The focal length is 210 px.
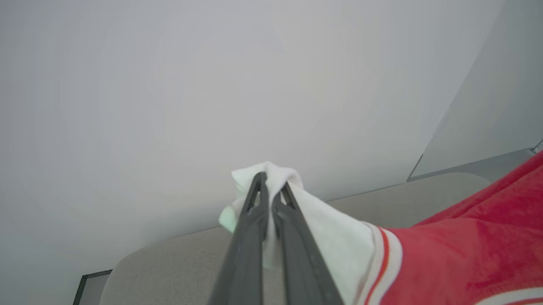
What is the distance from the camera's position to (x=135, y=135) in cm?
43.5

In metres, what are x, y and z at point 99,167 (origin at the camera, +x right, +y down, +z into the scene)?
(-0.386, 0.051, 0.461)

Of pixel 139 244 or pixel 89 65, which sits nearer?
pixel 89 65

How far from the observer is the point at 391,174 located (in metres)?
0.698

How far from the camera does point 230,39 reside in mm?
363

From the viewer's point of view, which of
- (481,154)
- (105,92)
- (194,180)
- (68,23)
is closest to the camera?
(68,23)

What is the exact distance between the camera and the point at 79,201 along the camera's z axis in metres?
0.481

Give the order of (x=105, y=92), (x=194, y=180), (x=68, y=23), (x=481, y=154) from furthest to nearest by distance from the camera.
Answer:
(x=481, y=154)
(x=194, y=180)
(x=105, y=92)
(x=68, y=23)

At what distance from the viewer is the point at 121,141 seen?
0.435 meters

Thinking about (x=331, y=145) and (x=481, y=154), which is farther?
(x=481, y=154)

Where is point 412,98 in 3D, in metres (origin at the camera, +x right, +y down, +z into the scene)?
(0.359, -0.120, 0.518)

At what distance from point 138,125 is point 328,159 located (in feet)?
1.563

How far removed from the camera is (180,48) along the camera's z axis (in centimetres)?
35.4

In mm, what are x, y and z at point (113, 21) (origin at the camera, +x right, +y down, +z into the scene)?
(-243, -194, 313)

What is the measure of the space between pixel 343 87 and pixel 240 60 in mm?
233

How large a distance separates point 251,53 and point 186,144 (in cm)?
24.6

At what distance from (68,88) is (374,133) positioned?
2.231 feet

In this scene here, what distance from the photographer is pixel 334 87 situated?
1.504ft

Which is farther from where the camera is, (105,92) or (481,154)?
(481,154)

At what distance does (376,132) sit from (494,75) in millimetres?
354

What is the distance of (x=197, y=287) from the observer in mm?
427

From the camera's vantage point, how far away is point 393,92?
49.7cm

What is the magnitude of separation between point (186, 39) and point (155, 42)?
5.0 centimetres
